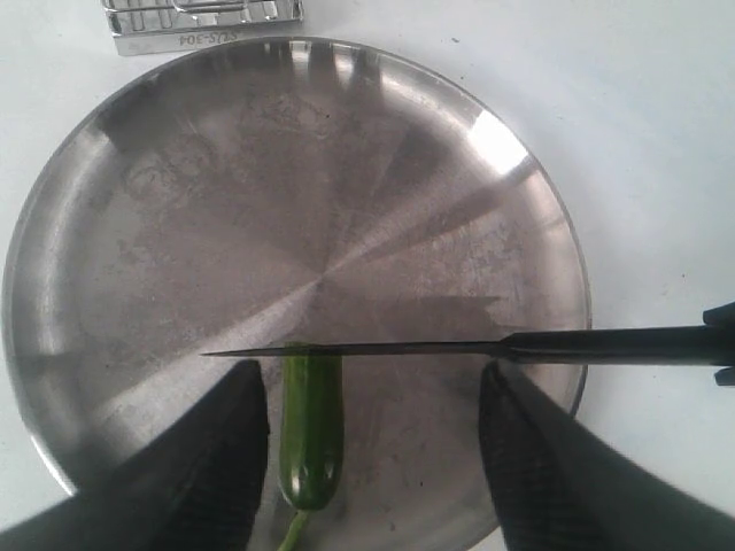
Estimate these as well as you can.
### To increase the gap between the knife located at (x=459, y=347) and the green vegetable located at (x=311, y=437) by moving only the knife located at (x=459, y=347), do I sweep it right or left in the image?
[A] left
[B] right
B

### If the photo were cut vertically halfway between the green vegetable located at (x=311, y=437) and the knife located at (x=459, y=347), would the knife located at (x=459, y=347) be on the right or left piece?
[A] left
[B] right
B

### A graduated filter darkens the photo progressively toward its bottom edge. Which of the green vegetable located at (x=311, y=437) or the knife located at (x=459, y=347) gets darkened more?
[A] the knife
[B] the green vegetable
B

